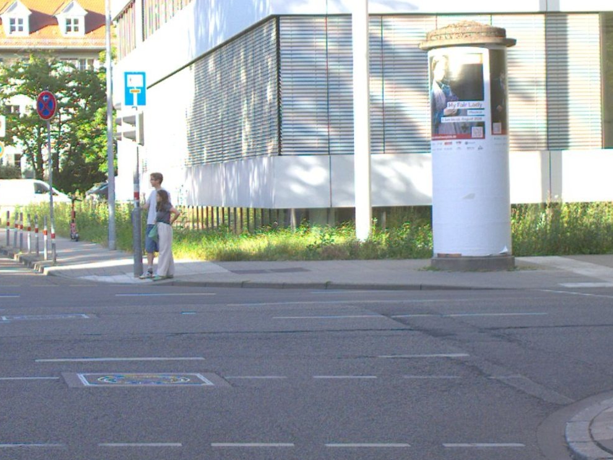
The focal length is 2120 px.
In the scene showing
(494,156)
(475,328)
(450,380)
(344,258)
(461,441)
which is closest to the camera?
(461,441)

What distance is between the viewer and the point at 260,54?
52.8 metres

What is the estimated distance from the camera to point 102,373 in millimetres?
17250

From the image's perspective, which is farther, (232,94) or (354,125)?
(232,94)

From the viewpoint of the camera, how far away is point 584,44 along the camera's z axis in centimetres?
4806

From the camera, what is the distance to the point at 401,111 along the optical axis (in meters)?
47.5

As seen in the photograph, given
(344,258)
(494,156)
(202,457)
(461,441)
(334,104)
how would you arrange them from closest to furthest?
(202,457) → (461,441) → (494,156) → (344,258) → (334,104)

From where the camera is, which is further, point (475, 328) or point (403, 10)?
point (403, 10)

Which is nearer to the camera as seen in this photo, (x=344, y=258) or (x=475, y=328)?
(x=475, y=328)

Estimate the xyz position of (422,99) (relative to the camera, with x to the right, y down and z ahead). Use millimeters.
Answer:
(2574, -2900, 47504)

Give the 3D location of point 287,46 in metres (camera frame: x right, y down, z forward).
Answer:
(-0.42, -4.15, 48.16)

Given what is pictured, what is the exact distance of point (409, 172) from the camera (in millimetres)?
47365

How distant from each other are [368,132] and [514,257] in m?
11.5

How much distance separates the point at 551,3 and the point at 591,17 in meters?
1.01

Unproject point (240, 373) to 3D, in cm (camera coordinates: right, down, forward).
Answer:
(-54, 117, 1741)

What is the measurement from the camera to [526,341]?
20.7 m

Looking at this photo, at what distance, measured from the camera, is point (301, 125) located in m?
47.0

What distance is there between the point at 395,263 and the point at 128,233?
12727 mm

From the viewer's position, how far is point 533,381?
16.9 metres

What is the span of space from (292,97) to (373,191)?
2792mm

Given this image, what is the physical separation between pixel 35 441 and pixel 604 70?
36499 millimetres

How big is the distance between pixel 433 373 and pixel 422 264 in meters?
20.9

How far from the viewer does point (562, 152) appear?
157ft
